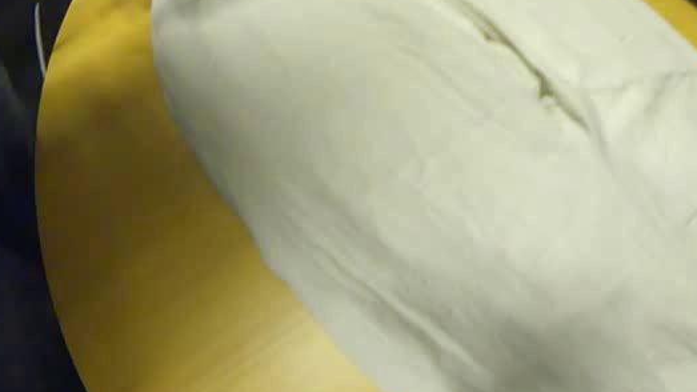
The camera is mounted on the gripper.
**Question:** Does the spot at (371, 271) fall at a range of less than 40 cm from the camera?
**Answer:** Yes.

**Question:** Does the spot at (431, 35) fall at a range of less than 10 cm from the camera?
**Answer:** No.

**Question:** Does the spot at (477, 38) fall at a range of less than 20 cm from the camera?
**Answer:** No.

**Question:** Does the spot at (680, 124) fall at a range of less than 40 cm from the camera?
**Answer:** Yes.

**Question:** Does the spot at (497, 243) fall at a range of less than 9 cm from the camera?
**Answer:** No.

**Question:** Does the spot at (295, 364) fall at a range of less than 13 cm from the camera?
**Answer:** No.

